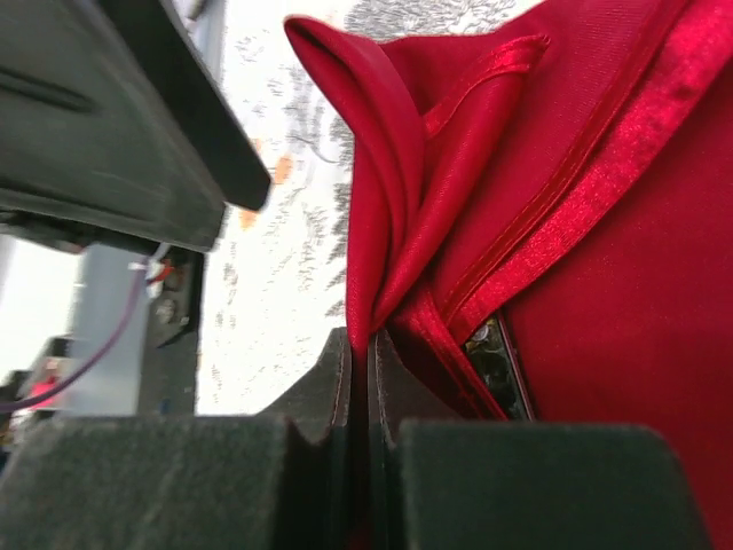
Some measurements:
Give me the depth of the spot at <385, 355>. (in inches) 4.5 inches
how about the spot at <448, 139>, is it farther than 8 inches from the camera nope
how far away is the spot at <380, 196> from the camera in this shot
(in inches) 5.3 inches
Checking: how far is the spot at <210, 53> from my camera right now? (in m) 0.434 metres
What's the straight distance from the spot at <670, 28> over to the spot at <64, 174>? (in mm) 137 millimetres
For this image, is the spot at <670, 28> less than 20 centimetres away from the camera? yep
